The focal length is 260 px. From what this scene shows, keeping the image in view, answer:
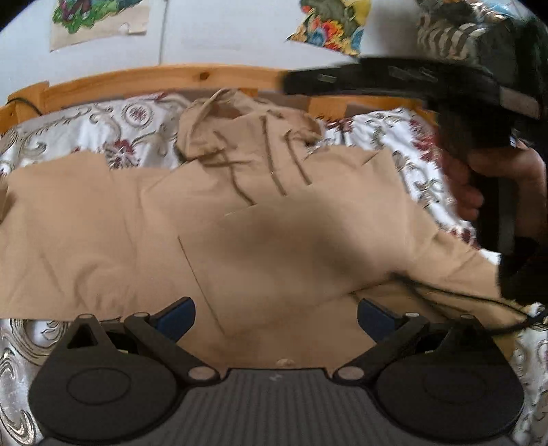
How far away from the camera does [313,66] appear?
0.569 m

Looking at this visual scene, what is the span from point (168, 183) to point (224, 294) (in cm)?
19.2

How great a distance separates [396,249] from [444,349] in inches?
11.05

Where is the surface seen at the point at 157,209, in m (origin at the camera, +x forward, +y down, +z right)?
(0.290, -0.035, -0.146)

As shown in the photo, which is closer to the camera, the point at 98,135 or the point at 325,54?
the point at 98,135

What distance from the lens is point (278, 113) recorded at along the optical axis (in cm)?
49.0

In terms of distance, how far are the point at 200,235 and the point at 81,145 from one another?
24.4cm

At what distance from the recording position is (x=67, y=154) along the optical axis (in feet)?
0.819

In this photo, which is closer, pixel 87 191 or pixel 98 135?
pixel 87 191

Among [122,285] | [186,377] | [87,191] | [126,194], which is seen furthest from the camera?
[126,194]

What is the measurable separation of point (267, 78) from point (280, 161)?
0.832ft

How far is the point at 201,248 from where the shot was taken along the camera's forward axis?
0.860ft

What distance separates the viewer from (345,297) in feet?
0.868

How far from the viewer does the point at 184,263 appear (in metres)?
0.252

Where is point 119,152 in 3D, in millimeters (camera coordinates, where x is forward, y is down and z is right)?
(328, -133, -245)

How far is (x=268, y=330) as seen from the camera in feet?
0.730

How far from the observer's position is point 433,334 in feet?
0.254

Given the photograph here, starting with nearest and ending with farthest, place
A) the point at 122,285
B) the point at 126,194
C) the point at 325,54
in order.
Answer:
the point at 122,285 < the point at 126,194 < the point at 325,54

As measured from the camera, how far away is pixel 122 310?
0.196 metres

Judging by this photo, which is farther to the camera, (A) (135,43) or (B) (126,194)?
(A) (135,43)

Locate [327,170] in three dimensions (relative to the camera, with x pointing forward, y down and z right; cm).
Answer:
(43.2, -11.7, 9.1)

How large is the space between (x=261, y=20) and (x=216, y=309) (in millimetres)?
639

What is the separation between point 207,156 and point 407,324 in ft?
1.223
